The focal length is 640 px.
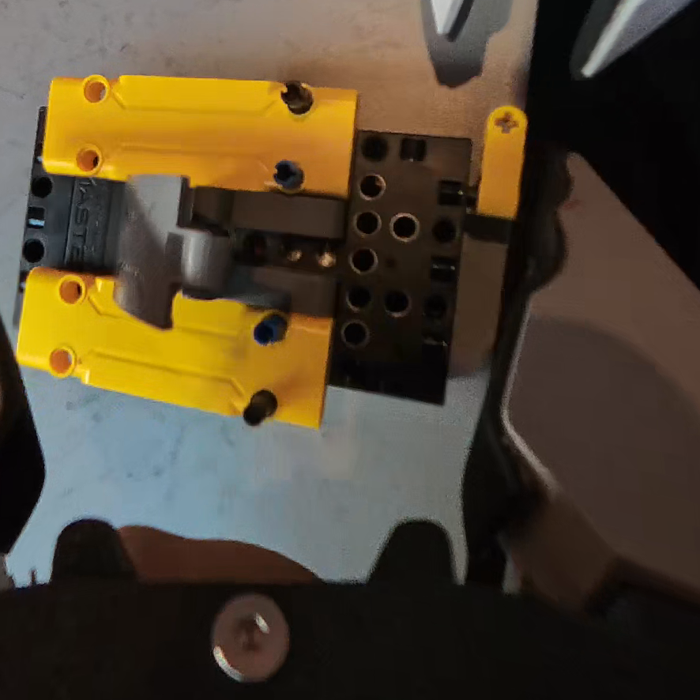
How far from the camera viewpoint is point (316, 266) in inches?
5.44

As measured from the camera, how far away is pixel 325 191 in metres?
0.130

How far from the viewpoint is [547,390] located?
8.2 cm

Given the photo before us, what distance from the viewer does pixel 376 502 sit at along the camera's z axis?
17.5 centimetres

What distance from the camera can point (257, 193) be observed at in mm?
130

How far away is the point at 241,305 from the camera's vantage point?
0.137 m

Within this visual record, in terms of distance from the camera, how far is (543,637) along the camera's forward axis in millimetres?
60

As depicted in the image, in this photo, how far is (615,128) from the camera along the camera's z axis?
0.282 meters

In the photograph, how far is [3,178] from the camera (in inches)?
6.70
